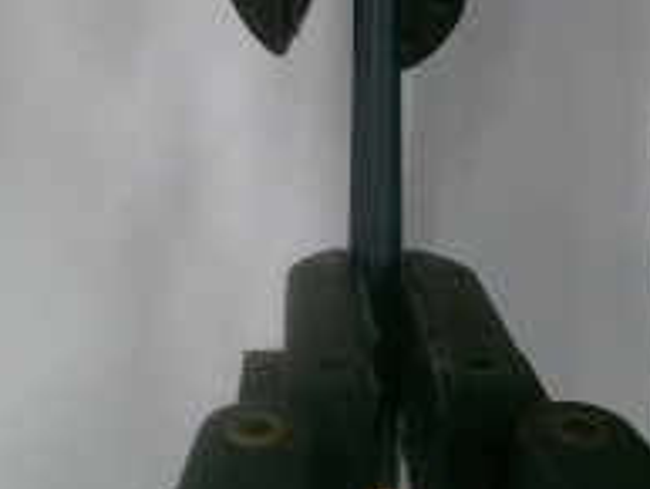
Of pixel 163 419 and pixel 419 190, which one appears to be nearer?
pixel 163 419

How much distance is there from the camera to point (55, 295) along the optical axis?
0.514 feet

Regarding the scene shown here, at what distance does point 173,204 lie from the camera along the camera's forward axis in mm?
166

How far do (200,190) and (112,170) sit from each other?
0.068ft

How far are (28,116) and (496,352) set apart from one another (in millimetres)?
133

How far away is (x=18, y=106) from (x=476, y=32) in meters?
0.11

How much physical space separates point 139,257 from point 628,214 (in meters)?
0.11

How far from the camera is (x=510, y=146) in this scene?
0.18 m

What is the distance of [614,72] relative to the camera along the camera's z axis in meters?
0.19

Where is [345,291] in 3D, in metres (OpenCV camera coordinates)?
(0.002, 0.006, 0.090)

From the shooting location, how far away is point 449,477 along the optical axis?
74 millimetres

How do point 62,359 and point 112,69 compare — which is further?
point 112,69

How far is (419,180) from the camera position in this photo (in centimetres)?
17.3

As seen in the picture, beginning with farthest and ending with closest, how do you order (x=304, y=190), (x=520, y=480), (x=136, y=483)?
(x=304, y=190)
(x=136, y=483)
(x=520, y=480)

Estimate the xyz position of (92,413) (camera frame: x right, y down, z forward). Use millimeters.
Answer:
(-48, 35, 150)

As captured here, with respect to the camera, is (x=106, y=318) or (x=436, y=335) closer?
(x=436, y=335)

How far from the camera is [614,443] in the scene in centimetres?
6.5

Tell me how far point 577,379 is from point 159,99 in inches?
4.53

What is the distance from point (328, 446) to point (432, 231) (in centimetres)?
10.3

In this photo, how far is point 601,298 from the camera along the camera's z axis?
0.17 m

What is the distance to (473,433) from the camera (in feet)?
0.24

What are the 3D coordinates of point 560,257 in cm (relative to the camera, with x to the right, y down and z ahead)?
(5.4, 0.3, 17.0)

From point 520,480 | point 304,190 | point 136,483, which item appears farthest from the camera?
point 304,190
